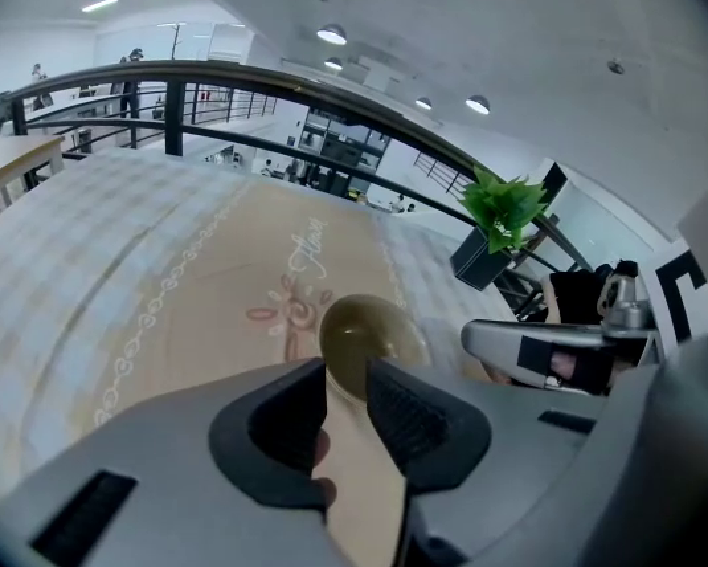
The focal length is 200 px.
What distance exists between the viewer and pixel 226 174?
37.1cm

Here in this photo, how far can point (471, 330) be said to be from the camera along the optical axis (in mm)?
140

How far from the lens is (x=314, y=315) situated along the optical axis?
0.24 metres

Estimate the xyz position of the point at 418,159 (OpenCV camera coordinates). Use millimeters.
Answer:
(2172, -4008, 5708)

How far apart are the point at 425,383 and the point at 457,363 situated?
0.829 feet

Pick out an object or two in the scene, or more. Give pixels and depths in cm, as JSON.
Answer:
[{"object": "dark railing", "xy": [256, 82], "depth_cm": 37.8}]

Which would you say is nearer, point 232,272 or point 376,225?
point 232,272

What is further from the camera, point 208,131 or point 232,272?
point 208,131

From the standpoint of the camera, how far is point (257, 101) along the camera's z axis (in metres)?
3.49

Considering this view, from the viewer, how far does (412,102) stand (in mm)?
4376

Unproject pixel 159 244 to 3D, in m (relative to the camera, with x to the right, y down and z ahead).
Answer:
(-0.258, -0.046, 0.198)

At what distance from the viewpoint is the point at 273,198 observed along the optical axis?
37.7 cm

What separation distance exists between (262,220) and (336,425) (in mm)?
316

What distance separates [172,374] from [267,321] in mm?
108

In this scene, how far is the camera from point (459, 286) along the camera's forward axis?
43.8 cm

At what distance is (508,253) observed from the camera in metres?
0.39

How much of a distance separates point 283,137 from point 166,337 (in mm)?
7063

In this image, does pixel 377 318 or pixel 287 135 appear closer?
pixel 377 318
